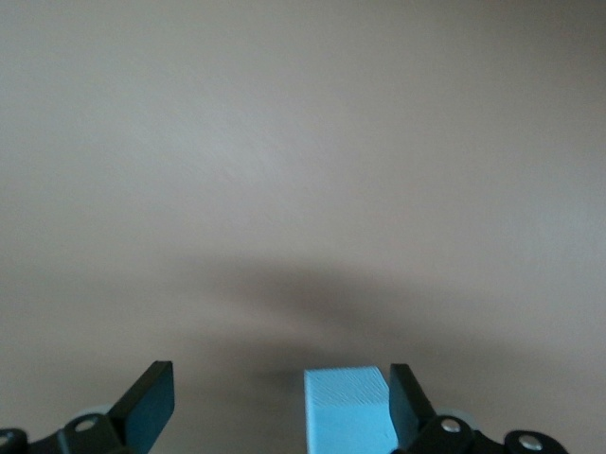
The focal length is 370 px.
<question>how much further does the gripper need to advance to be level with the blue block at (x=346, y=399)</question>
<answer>5.6 centimeters.</answer>
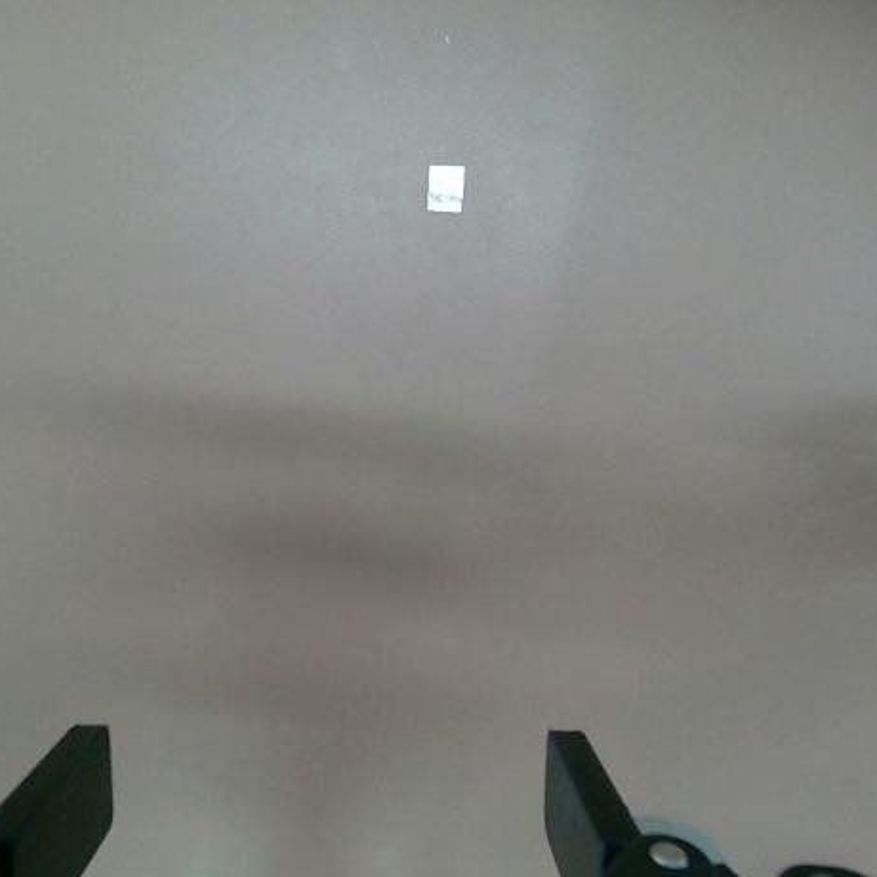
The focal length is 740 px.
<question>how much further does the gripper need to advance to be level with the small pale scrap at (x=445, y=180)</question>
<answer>35.8 centimeters.</answer>
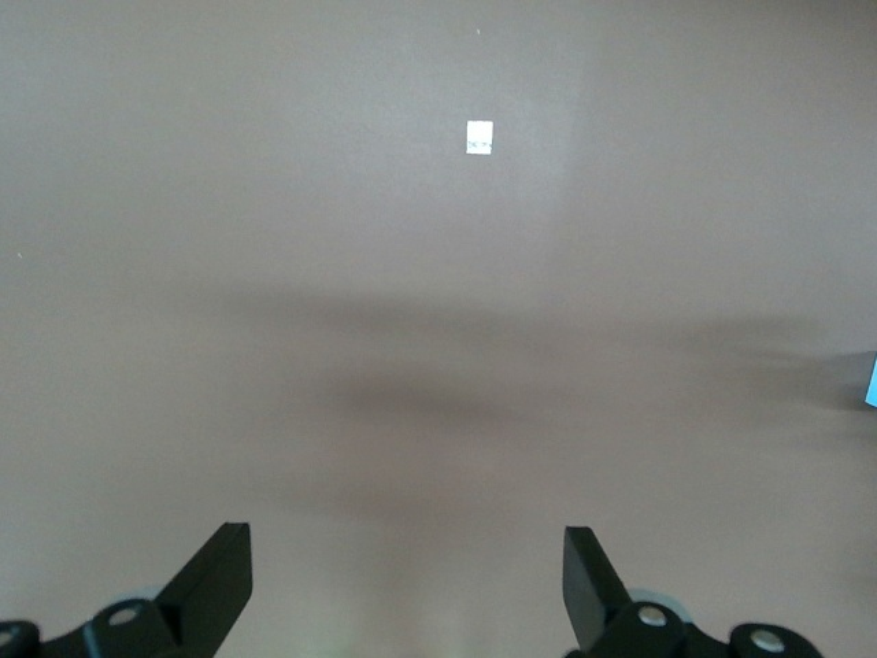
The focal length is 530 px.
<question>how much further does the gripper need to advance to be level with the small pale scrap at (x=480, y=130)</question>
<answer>36.2 centimeters.</answer>
